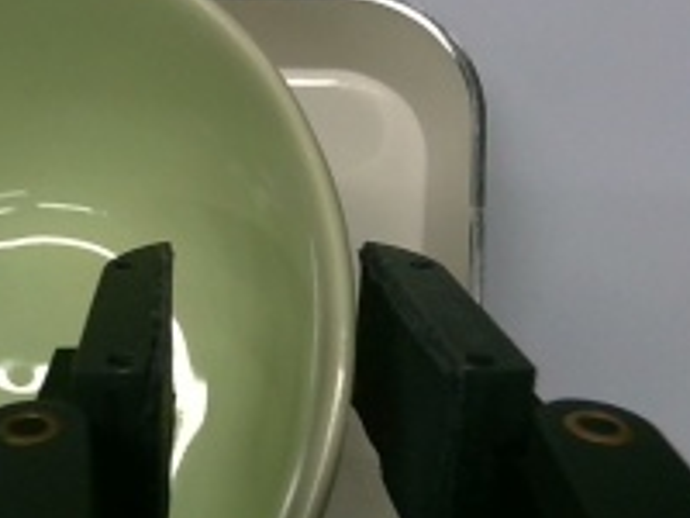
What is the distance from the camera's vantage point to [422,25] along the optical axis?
5.93 inches

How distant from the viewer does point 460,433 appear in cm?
7.4

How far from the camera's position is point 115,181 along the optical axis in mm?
131

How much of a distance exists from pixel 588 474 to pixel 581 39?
12.6 centimetres

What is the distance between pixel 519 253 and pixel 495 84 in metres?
0.04

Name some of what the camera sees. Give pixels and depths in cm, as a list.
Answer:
- metal tray (388, 70): 16.2 cm

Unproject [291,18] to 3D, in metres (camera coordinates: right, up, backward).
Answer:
(-0.012, 0.050, -0.158)

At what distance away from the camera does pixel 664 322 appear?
14.9 centimetres

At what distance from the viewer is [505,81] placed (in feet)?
0.55

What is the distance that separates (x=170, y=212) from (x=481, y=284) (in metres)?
0.05

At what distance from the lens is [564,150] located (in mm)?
162

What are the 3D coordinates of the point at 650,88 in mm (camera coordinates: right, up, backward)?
(61, 35, -166)

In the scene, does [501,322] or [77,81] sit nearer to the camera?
[77,81]

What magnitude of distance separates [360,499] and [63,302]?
6.5cm

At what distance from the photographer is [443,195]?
0.15m

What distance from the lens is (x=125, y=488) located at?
0.230 feet

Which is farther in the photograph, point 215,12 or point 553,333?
point 553,333

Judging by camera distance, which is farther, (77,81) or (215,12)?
(77,81)
